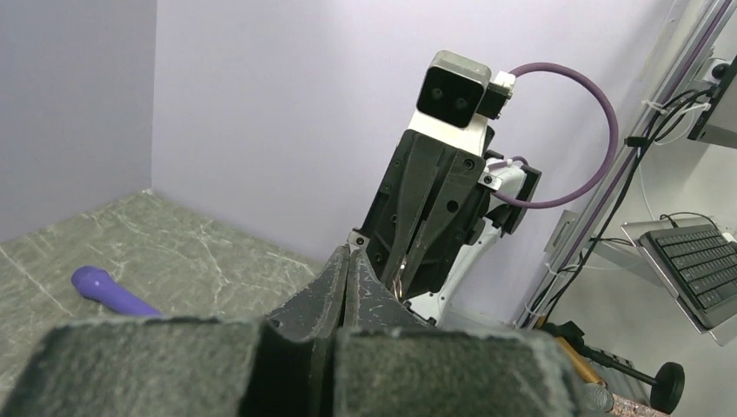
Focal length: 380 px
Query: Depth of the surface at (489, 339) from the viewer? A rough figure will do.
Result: approximately 3 centimetres
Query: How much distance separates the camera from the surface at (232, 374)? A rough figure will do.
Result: approximately 3 centimetres
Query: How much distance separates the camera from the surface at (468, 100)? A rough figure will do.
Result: approximately 26 centimetres
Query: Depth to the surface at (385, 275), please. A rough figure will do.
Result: approximately 20 centimetres
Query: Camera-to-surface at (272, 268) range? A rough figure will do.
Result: approximately 84 centimetres
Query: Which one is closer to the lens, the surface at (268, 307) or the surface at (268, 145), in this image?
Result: the surface at (268, 307)
